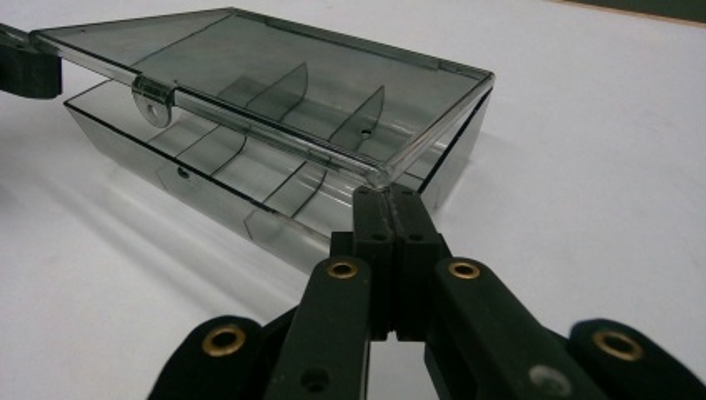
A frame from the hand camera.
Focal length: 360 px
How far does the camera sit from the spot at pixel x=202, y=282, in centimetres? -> about 15.5 centimetres
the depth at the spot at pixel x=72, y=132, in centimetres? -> about 22.8 centimetres
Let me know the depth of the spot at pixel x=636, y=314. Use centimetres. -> about 14.1 centimetres
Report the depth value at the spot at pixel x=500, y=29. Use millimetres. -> about 312 millimetres
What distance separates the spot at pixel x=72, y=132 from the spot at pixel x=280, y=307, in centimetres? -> about 19.0 centimetres
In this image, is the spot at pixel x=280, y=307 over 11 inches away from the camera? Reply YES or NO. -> NO
